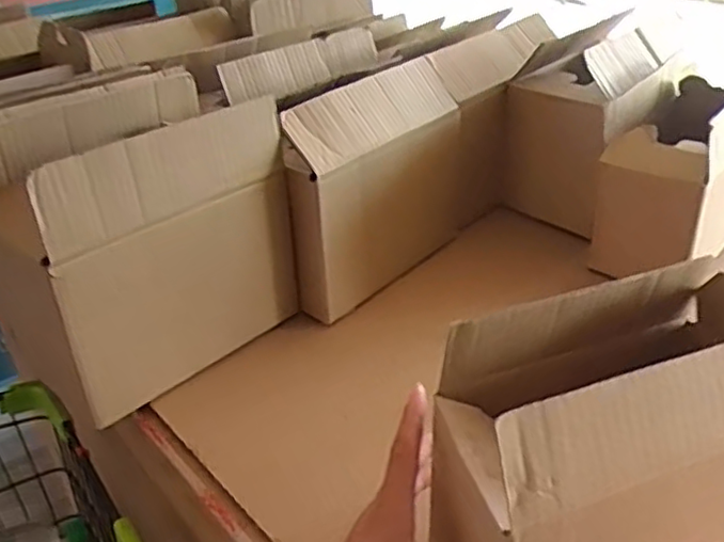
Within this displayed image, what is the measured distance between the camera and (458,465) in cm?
51.6

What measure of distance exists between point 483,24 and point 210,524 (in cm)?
65.5

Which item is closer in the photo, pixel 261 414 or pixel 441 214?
pixel 261 414

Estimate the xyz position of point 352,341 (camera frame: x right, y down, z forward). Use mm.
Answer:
(-9, 72, 695)

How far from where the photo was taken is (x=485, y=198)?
0.85m

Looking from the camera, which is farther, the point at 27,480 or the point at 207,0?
the point at 207,0

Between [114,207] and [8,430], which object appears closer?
[114,207]

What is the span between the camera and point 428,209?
0.77 meters

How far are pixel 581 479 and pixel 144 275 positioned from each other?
38.0 centimetres

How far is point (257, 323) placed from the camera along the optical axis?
66.8 cm

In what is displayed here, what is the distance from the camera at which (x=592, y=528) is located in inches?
13.26

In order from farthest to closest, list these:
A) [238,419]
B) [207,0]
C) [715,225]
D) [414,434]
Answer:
[207,0], [715,225], [238,419], [414,434]

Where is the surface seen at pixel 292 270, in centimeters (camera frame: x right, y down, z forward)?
(-7.0, -0.1, 68.6)

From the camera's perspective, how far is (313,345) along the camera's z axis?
68.3 centimetres

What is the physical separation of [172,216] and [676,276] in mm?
376

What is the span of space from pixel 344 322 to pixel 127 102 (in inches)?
11.83

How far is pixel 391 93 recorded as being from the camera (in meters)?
0.71

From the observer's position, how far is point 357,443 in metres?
0.66

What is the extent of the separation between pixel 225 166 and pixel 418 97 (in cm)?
25.7

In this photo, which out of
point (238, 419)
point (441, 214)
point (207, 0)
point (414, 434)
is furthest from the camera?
point (207, 0)

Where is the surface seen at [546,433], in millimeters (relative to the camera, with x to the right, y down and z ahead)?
(85, 75, 319)

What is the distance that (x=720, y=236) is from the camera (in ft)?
2.42

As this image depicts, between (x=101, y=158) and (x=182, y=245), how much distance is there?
0.349 feet
